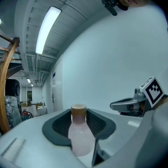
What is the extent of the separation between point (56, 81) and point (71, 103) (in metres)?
0.864

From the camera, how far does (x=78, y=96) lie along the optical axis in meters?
0.654

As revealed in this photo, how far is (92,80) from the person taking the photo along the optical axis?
524 mm

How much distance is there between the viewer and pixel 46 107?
8.409ft

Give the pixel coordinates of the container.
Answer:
(80,138)

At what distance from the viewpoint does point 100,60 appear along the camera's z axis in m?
0.466

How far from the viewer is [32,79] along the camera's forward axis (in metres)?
2.277

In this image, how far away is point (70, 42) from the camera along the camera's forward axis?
0.865 metres

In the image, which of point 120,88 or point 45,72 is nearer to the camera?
point 120,88

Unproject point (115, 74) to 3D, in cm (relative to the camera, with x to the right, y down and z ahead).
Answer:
(26.3, -8.0, 38.0)

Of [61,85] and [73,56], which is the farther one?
[61,85]

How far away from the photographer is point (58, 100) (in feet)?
3.727

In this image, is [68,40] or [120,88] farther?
[68,40]

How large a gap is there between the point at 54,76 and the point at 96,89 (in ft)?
4.464

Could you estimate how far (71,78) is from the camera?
30.62 inches

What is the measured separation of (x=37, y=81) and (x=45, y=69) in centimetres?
167.3

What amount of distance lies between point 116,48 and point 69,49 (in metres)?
0.857

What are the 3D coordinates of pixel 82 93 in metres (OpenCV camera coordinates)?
(-0.017, 0.112, 0.606)
